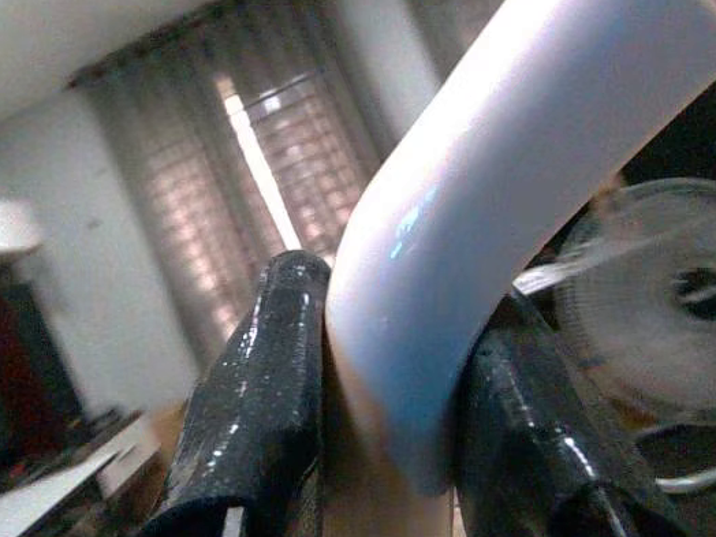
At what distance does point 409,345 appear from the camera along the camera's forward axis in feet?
0.223

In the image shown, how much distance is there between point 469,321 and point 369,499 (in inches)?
1.11

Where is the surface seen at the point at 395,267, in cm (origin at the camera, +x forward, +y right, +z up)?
(6.7, 0.4, 0.0)

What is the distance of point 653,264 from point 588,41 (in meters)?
1.085

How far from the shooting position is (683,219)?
103.6 centimetres

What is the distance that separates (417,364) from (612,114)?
1.47 inches

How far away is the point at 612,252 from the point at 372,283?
1080mm

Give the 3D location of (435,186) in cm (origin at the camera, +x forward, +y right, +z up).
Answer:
(6.5, 0.9, 1.0)

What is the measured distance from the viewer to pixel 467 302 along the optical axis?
67mm

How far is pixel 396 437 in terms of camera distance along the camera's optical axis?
0.072m

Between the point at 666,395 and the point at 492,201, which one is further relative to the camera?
the point at 666,395

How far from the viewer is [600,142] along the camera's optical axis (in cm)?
6.5

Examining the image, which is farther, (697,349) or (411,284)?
(697,349)

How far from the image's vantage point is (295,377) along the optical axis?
0.060 meters

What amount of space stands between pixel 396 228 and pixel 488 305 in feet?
0.048

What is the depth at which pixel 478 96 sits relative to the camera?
0.213 feet

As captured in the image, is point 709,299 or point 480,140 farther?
point 709,299

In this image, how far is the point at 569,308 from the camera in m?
1.030

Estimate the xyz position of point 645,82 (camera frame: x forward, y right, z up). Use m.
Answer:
(0.064, 0.033, 0.021)

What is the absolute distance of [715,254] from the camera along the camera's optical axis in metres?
1.010
